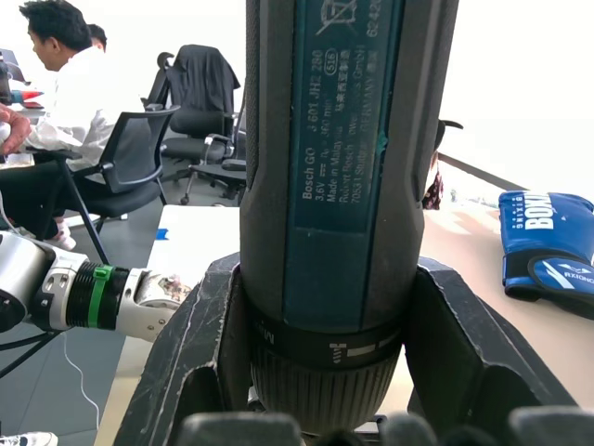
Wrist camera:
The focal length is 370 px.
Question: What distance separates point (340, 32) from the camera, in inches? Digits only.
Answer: 2.2

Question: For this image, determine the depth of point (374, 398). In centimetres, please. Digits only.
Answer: 8.4

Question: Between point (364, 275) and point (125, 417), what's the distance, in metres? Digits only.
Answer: 0.043

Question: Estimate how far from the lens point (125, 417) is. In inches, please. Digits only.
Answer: 2.0

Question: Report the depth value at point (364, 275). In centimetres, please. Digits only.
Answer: 6.6

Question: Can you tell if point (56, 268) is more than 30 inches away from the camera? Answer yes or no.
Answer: No

